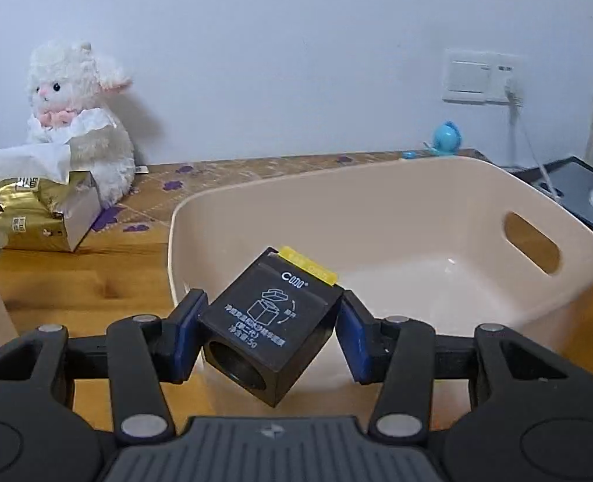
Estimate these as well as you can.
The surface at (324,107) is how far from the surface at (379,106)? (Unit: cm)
They're about 9.1 cm apart.
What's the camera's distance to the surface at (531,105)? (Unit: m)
Estimated at 0.692 m.
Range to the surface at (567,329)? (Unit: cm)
That's 25.4 cm.
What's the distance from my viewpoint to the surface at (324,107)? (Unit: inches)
25.4 in, roughly.
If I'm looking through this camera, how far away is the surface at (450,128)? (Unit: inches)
The camera is 24.2 in from the surface at (450,128).
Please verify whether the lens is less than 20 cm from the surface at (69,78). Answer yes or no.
No
